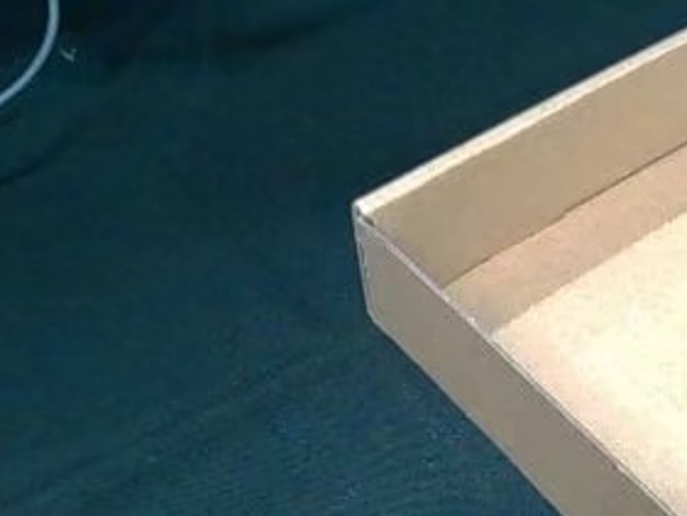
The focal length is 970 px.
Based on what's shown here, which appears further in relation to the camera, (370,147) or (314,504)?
(370,147)

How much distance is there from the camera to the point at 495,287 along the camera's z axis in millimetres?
267

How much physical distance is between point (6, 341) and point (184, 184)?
0.077 metres

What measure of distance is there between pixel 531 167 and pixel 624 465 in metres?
0.104

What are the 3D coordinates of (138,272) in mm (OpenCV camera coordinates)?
(-61, 5, 289)

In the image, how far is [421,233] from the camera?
0.252 metres

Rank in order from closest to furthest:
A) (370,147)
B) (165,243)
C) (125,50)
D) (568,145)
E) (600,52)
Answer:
(568,145), (165,243), (370,147), (600,52), (125,50)

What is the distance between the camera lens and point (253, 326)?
0.883ft

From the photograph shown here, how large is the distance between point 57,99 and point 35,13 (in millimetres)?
63

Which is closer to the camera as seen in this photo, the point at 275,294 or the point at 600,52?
the point at 275,294

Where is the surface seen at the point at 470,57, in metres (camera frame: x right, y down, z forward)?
(0.045, -0.070, 0.351)

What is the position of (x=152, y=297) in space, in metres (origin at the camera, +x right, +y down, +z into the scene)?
(-0.055, 0.012, 0.281)

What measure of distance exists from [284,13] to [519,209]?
0.506 feet

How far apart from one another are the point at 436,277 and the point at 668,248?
67 millimetres

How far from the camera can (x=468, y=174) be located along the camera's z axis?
251 mm

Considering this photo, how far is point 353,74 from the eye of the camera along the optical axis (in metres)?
0.350

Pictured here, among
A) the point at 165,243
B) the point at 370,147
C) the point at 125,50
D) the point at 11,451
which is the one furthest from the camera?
the point at 125,50

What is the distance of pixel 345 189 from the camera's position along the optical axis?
30.6cm

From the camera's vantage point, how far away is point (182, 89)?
35.2 cm

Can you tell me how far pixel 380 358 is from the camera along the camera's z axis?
10.07 inches

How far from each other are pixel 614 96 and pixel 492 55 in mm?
89

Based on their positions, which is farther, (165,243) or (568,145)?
(165,243)

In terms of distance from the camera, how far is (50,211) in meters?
0.312
